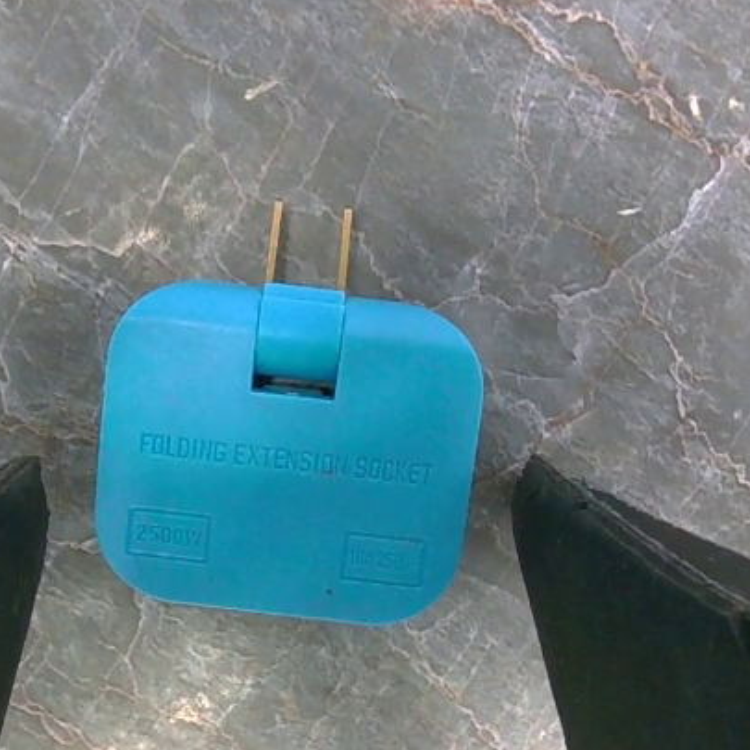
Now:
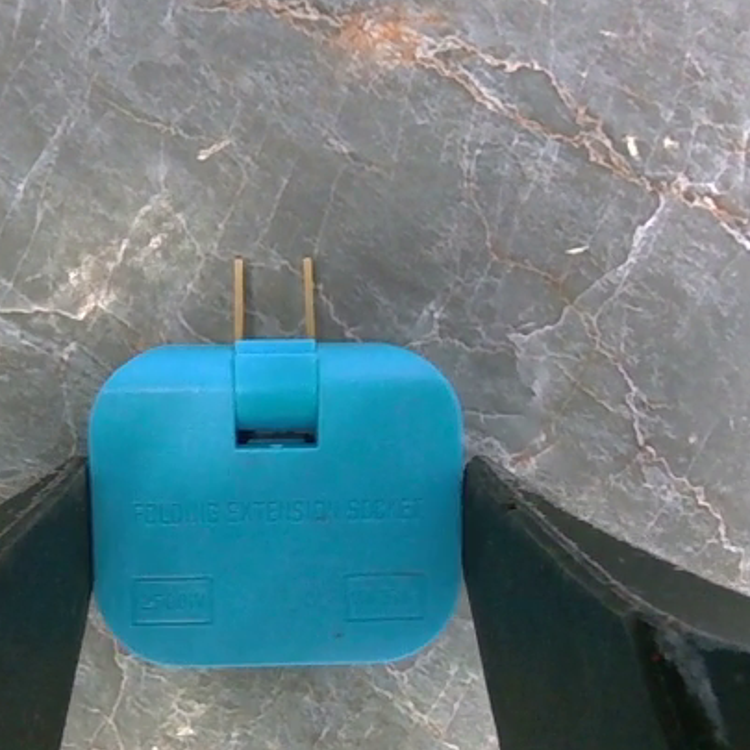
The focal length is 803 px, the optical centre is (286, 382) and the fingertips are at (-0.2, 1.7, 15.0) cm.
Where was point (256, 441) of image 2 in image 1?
[273, 387]
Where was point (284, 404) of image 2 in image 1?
[306, 353]
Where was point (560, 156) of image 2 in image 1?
[617, 112]
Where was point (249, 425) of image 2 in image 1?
[268, 370]
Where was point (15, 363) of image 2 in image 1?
[51, 297]
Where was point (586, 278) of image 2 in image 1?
[636, 241]
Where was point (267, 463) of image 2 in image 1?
[280, 410]
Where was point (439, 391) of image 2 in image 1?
[464, 358]
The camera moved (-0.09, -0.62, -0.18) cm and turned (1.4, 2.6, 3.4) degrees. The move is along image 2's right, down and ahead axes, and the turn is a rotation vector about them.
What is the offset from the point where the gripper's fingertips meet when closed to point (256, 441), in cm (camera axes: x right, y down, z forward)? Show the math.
Match in image 1: (273, 387)
Lens distortion: small
With the camera's turn undone = (273, 387) rotated by (-1.4, -2.6, -3.4) degrees = (237, 408)
Shift in y = 408 - 441 = -33 px
Pixels from centre = 408 - 382 = 26 px
Depth = (focal length * move down - pixels from centre * move ahead) / shift = (803 * (-0.62) - 26 * (-0.18)) / (-33) = (-497.86 - (-4.68)) / (-33) = -493.18 / (-33) = 14.9 cm
Right of the camera = (x - centre x) * depth / focal length = (256 - 286) * 14.9 / 803 = -0.6 cm
Down from the camera = (y - centre y) * depth / focal length = (441 - 382) * 14.9 / 803 = 1.1 cm
Offset = (right, down, depth) - fingertips = (-0.6, 1.1, 14.9) - (-0.2, 1.7, 15.0) = (-0.4, -0.6, -0.1) cm
Between the fingers? yes
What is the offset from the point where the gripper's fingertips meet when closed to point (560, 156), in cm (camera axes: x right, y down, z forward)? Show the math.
Match in image 1: (617, 112)
Lens distortion: small
With the camera's turn undone = (617, 112) rotated by (-1.4, -2.6, -3.4) degrees = (557, 120)
Shift in y = 120 - 156 = -36 px
Pixels from centre = 120 - 382 = -262 px
Depth = (focal length * move down - pixels from centre * move ahead) / shift = (803 * (-0.62) - (-262) * (-0.18)) / (-36) = (-497.86 - 47.16) / (-36) = -545.02 / (-36) = 15.1 cm
Right of the camera = (x - centre x) * depth / focal length = (560 - 286) * 15.1 / 803 = 5.2 cm
Down from the camera = (y - centre y) * depth / focal length = (156 - 382) * 15.1 / 803 = -4.2 cm
Offset = (right, down, depth) - fingertips = (5.2, -4.2, 15.1) - (-0.2, 1.7, 15.0) = (5.4, -5.9, 0.1) cm
Between the fingers? no
